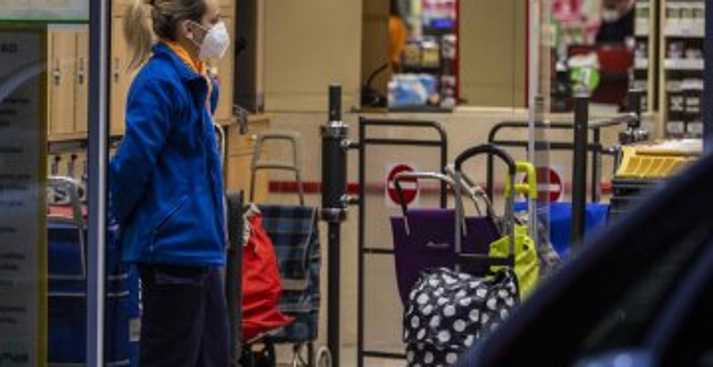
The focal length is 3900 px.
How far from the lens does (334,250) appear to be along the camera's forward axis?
15.9 meters

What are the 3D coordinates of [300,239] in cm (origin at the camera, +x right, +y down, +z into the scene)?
(-22, 22, 1565)

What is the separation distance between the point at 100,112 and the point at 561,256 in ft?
14.3

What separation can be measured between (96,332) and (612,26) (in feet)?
63.6

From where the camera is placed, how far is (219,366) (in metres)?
12.1

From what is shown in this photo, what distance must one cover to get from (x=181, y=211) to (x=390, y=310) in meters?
5.26

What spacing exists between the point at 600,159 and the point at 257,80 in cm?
483

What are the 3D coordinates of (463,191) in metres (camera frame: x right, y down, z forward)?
(0.41, 0.03, 14.90)

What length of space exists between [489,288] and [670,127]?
8.69 m

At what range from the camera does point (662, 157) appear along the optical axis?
39.6 feet

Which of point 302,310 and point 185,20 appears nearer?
point 185,20

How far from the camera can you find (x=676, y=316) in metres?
4.48

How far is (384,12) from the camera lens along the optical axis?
73.6 ft

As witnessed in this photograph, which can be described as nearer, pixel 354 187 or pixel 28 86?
pixel 28 86

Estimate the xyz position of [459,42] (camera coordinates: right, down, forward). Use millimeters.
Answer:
(715, -977, 26982)

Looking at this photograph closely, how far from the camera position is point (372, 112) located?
18178 millimetres

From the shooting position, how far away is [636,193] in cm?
1178

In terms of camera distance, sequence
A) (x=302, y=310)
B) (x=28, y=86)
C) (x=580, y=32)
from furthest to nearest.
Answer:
(x=580, y=32) → (x=302, y=310) → (x=28, y=86)

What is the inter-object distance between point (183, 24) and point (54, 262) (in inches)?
43.4

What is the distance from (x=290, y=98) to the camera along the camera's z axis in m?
20.5

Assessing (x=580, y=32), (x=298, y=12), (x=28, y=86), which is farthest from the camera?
(x=580, y=32)

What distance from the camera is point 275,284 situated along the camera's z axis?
49.1ft

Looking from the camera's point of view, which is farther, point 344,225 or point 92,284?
point 344,225
